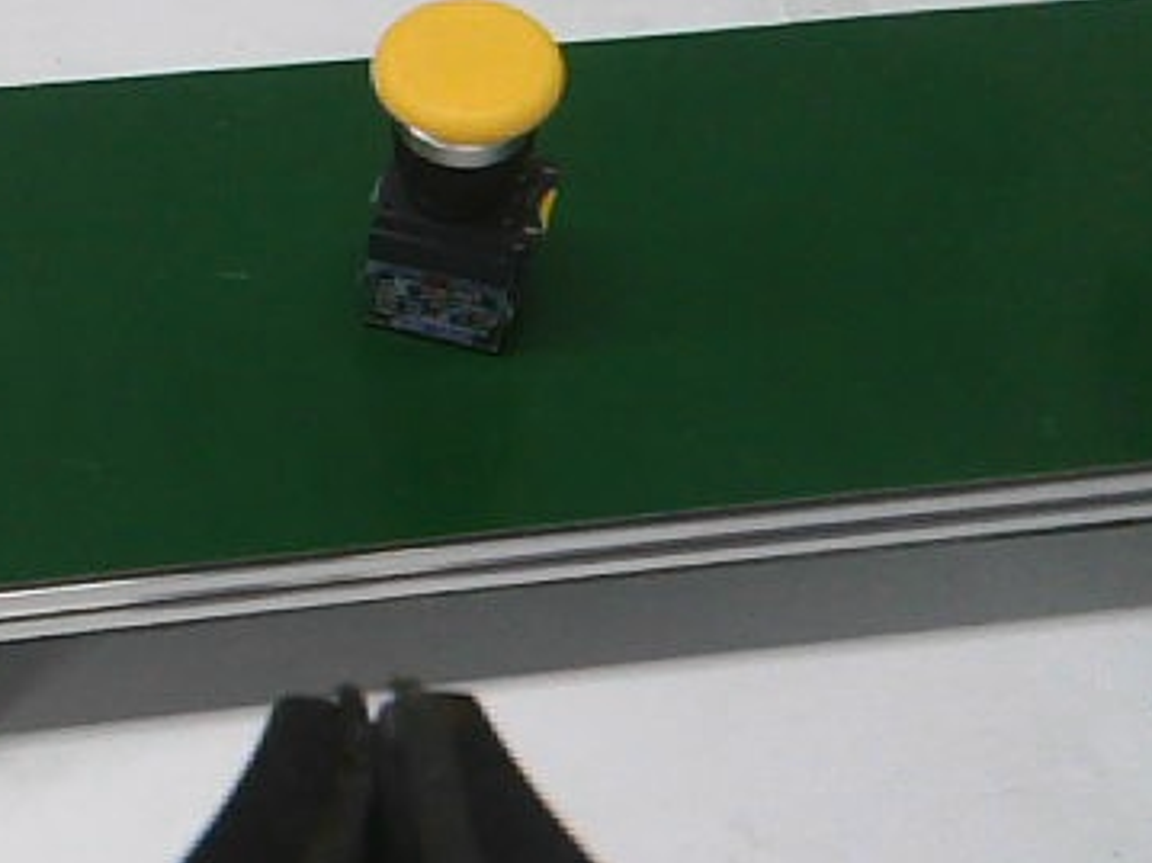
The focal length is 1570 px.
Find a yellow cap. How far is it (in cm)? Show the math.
Pixel: (466, 68)
Opposite edges: (373, 72), (563, 72)
Size in the image = 563 − 373 = 190 px
Actual size ≈ 3.6 cm
Depth = focal length × actual size ÷ size in the image = 1570 × 3.6 ÷ 190 = 29.7 cm
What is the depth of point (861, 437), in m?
0.35
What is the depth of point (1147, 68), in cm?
41.6
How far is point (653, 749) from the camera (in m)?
0.38
